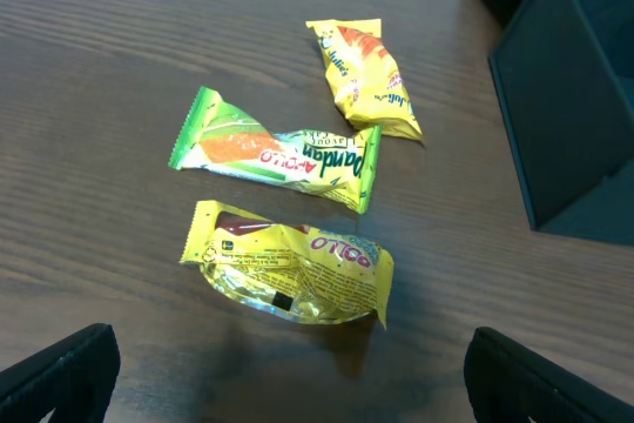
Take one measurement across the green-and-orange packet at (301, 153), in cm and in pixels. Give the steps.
True size ≈ 11.9 cm
Opposite edges: (185, 125), (375, 171)
Size in the image = sqrt((375 - 185)^2 + (171 - 125)^2) = 195 px
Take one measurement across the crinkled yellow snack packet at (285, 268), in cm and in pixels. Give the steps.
True size ≈ 10.3 cm
Opposite edges: (186, 244), (389, 294)
Size in the image = sqrt((389 - 186)^2 + (294 - 244)^2) = 209 px
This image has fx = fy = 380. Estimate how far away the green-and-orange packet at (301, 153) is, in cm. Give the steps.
Distance from the camera = focal length * true size / size in the image = 380 * 11.9 / 195 = 23.2 cm
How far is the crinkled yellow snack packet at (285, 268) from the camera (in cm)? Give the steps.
Distance from the camera = focal length * true size / size in the image = 380 * 10.3 / 209 = 18.7 cm
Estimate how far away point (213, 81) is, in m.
0.284
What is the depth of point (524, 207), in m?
0.251
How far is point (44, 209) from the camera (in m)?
0.215
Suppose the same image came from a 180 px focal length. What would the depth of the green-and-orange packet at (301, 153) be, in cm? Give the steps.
Distance from the camera = focal length * true size / size in the image = 180 * 11.9 / 195 = 11.0 cm
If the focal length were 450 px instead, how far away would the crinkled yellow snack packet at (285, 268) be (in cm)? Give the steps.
Distance from the camera = focal length * true size / size in the image = 450 * 10.3 / 209 = 22.2 cm
